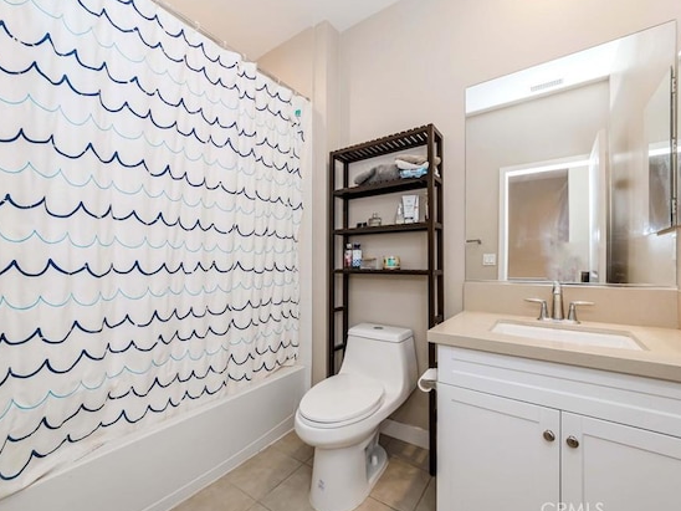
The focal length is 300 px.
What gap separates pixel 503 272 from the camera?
59.2 inches

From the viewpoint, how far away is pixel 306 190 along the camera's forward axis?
2063mm

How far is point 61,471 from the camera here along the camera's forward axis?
1058mm

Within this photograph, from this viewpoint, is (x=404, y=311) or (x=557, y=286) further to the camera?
(x=404, y=311)

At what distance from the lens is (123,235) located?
122cm

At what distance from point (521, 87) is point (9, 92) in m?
2.02

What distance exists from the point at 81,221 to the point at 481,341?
1.46 m

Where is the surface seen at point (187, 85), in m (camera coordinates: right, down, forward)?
(-0.70, -0.78, 1.42)

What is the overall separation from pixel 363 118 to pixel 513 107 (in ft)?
2.99

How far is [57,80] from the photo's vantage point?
1.05 metres

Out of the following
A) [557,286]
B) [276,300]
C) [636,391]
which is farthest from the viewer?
[276,300]

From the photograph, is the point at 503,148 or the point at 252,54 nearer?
the point at 503,148

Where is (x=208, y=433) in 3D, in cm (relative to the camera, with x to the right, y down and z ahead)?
(-63, 85, 147)

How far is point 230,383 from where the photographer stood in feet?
5.33

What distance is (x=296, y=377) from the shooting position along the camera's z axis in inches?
77.3

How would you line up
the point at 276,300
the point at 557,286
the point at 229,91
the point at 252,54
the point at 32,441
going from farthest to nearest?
the point at 252,54
the point at 276,300
the point at 229,91
the point at 557,286
the point at 32,441

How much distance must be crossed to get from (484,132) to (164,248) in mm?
1667

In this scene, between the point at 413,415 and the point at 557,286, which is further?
the point at 413,415

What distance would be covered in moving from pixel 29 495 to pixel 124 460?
0.84 ft

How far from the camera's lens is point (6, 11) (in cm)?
95

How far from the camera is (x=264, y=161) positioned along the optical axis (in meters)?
1.78

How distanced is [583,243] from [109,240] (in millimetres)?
1987

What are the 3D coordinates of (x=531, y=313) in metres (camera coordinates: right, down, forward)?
(0.89, 0.27, 1.39)
